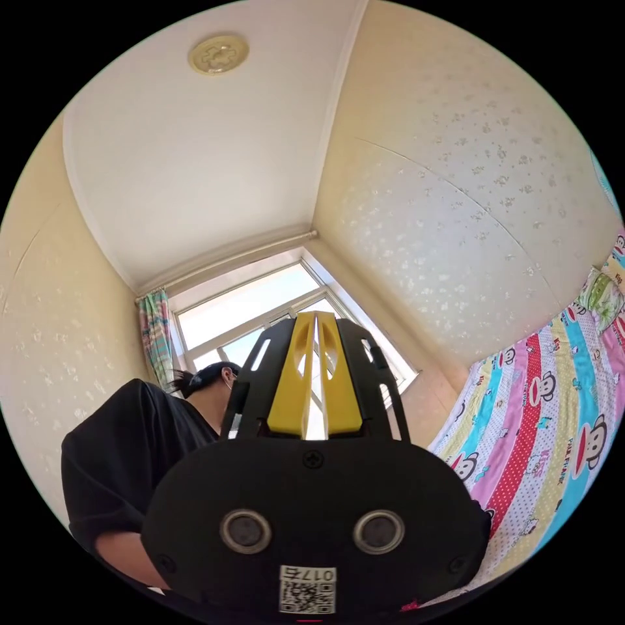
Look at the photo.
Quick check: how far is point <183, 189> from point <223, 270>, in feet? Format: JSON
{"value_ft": 3.7}
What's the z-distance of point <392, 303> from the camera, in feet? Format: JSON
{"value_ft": 6.9}
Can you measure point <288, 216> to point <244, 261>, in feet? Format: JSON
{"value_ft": 3.1}
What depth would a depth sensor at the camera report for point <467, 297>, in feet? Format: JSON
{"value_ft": 4.2}
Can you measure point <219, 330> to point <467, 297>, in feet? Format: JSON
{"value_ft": 8.9}
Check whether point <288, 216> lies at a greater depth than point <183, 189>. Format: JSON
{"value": true}
